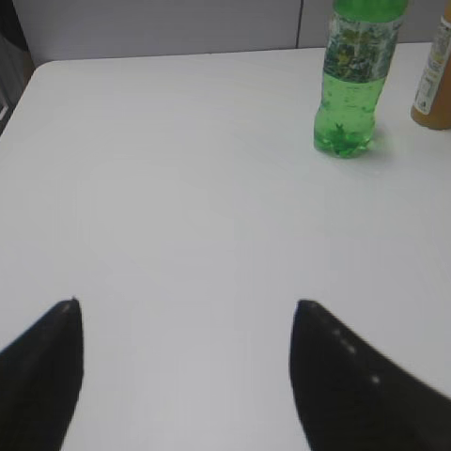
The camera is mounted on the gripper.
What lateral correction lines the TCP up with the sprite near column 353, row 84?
right 15.0 centimetres
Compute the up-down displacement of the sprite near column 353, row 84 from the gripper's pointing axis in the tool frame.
up 3.6 centimetres
